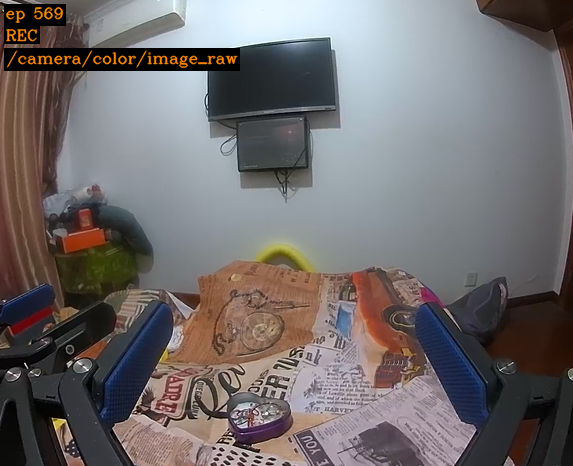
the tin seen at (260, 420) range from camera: 37cm
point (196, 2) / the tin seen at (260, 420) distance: 219cm
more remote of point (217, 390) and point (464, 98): point (464, 98)
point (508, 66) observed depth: 120cm
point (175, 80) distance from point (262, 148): 78cm
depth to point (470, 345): 8cm
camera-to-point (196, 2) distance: 142cm
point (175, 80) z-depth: 157cm
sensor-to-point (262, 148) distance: 152cm
